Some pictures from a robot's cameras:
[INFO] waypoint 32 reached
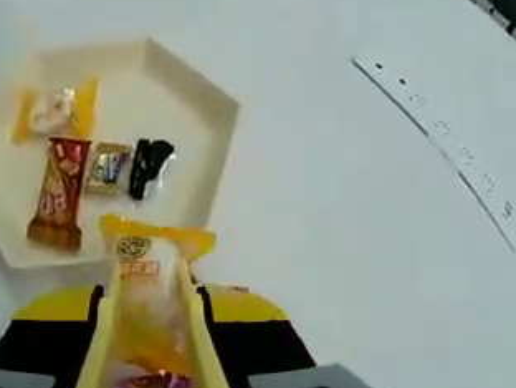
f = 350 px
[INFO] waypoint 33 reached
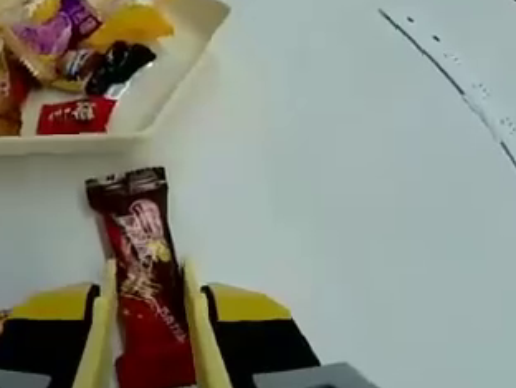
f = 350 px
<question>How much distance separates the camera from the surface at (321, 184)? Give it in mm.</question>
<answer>approximately 189 mm</answer>
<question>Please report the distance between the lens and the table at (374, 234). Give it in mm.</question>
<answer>approximately 182 mm</answer>
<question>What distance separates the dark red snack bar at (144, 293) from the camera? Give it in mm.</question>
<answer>approximately 129 mm</answer>
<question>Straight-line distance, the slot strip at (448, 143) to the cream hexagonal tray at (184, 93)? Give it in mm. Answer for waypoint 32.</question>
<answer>approximately 295 mm</answer>
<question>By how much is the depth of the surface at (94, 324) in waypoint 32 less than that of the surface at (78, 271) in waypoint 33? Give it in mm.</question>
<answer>57 mm</answer>
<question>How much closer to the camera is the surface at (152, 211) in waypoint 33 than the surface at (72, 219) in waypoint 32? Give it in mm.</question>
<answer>54 mm</answer>
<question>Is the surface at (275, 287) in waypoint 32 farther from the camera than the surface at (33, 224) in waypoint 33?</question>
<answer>yep</answer>
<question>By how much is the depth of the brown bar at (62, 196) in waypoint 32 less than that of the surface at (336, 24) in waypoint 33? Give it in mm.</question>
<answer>74 mm</answer>
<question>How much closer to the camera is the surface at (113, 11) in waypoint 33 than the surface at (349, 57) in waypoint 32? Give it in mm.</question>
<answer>199 mm</answer>
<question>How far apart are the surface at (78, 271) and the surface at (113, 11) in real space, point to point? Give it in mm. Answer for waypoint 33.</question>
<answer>approximately 165 mm</answer>
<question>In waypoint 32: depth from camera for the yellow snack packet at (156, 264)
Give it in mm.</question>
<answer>approximately 129 mm</answer>
